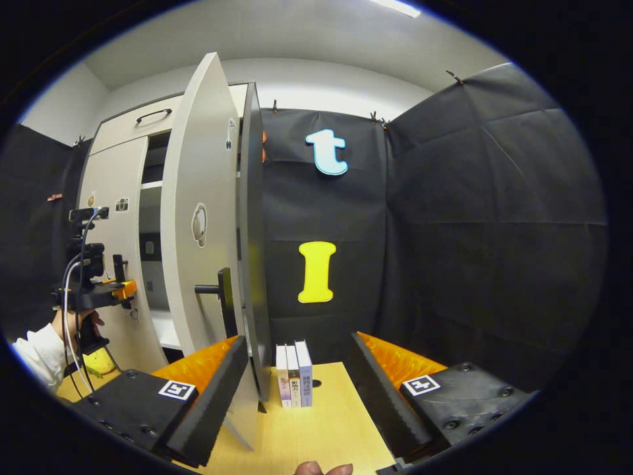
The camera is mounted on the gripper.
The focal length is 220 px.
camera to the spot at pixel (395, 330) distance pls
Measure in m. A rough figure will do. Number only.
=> 0.86
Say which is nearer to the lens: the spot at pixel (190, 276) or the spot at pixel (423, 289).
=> spot at pixel (190, 276)
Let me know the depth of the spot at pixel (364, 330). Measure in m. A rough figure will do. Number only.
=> 0.99
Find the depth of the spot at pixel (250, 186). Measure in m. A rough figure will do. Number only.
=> 0.40
